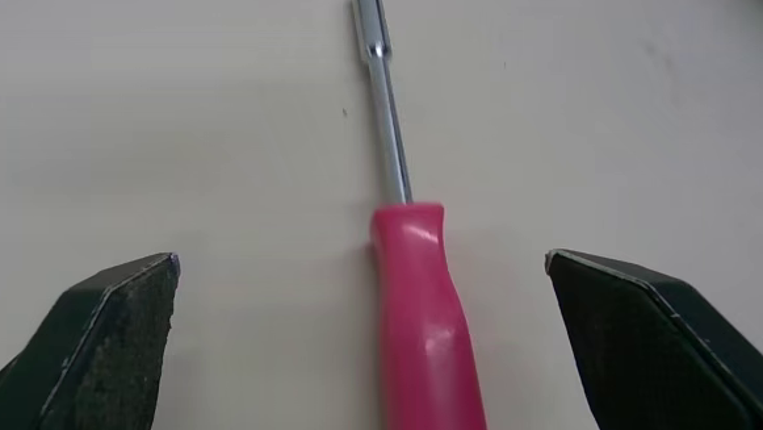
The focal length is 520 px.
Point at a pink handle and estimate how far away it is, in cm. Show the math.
Position in the image: (435, 383)
Edges: (384, 395), (477, 380)
Size in pixels = √((477 − 384)² + (395 − 380)²) = 94 px
True size ≈ 2.1 cm
Depth = focal length × true size / size in pixels = 520 × 2.1 / 94 = 11.6 cm
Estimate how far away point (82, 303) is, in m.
0.068
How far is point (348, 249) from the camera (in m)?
0.143
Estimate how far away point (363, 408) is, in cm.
12.6
